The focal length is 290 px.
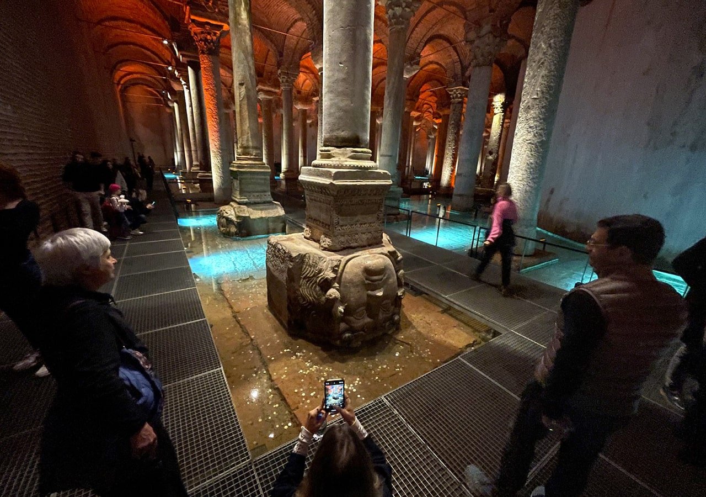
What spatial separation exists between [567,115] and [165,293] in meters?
9.73

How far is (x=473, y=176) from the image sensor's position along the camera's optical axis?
9930 mm

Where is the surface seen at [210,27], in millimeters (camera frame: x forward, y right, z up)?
(8203, -4003, 6225)

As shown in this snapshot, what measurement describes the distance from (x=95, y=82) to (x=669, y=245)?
18083 mm

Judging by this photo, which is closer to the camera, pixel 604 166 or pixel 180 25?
pixel 604 166

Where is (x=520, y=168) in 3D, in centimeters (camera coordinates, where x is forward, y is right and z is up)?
(520, 299, 143)

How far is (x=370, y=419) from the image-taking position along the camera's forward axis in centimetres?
203

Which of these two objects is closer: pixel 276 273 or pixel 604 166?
pixel 276 273

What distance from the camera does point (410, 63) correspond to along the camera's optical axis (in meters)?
11.4

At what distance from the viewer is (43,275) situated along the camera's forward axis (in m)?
1.02

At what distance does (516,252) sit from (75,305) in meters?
6.18

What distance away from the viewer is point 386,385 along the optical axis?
2576 millimetres

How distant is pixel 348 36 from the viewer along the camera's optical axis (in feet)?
9.61

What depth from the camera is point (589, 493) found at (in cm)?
159

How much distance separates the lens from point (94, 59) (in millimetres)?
11539

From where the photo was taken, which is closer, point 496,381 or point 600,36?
point 496,381

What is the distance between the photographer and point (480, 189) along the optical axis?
15.9 meters

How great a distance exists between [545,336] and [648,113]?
20.7 feet

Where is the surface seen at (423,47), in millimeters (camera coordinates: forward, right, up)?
(11656, 2816, 8029)

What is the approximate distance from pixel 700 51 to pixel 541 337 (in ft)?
22.0

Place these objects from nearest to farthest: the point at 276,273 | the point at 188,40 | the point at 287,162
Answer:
the point at 276,273 → the point at 188,40 → the point at 287,162

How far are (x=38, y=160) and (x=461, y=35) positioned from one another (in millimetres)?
14487

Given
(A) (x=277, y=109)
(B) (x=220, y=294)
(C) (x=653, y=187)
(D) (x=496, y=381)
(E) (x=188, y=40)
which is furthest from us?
(A) (x=277, y=109)
